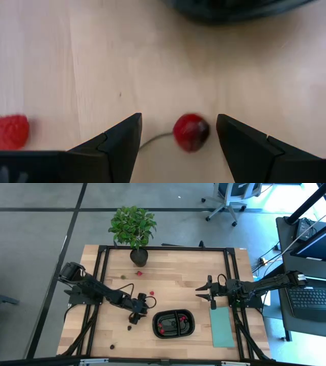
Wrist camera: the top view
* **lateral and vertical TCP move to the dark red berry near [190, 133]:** right: 0.007m, down: 0.009m
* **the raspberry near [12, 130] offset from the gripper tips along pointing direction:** 0.009m
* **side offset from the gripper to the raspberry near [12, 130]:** left: 0.124m
